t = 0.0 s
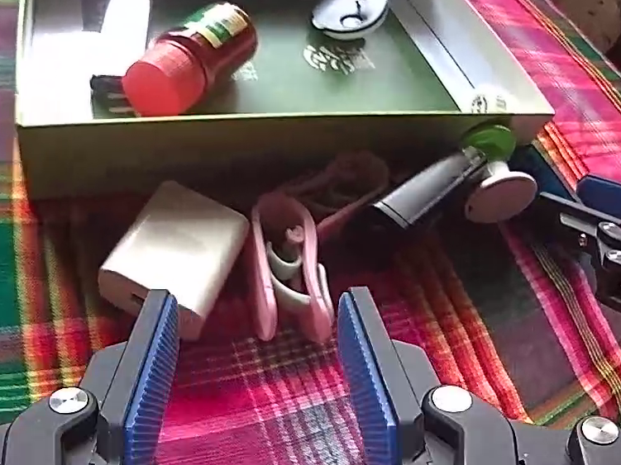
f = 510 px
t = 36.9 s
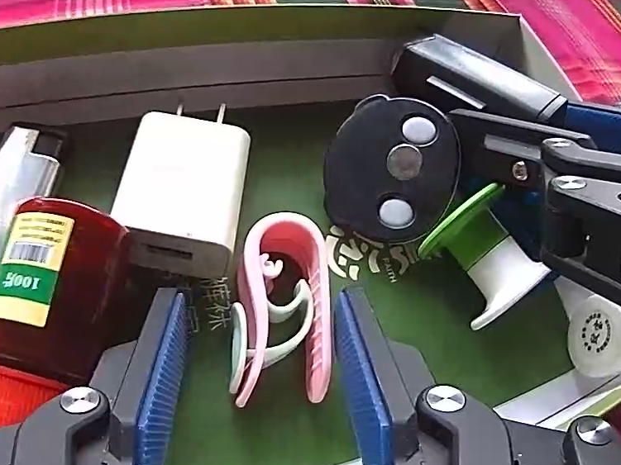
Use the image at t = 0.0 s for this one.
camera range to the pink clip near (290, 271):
15.5 cm
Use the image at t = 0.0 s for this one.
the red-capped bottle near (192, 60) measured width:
2.9 cm
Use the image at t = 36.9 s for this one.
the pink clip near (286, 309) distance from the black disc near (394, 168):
5.2 cm
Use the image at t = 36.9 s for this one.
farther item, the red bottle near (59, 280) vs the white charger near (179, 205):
the white charger
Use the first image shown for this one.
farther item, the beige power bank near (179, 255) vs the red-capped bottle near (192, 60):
the red-capped bottle
